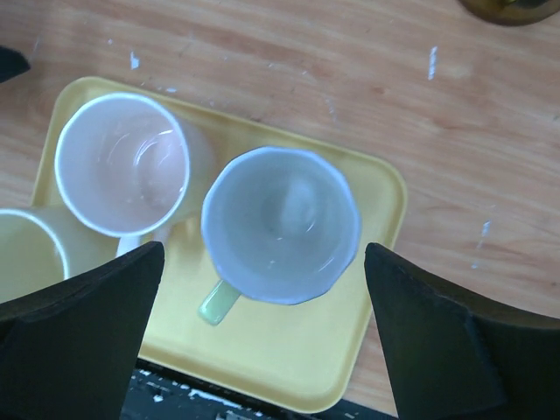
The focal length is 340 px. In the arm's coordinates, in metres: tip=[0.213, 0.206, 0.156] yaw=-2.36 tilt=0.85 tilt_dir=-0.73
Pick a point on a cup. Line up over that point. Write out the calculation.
Cup: pixel (135, 165)
Going straight down, the gripper lands at: (280, 230)
Error right in the image: about -0.123 m
Error up in the image: about 0.053 m
Image right, in the arm's axes = (cos(yaw), sin(yaw)) = (cos(-2.36), sin(-2.36)) = (-0.710, -0.704)
Image up, in the arm's axes = (-sin(yaw), cos(yaw)) = (0.704, -0.710)
Move = error right * image right + error up * image up = -0.123 * (-0.710, -0.704) + 0.053 * (0.704, -0.710) = (0.125, 0.049) m
New position = tip + move = (0.213, 0.206) + (0.125, 0.049) = (0.338, 0.255) m
Distance to move = sqrt(0.125^2 + 0.049^2) = 0.134 m
Lined up before the move (within 0.02 m)? 0.134 >= 0.02, so no
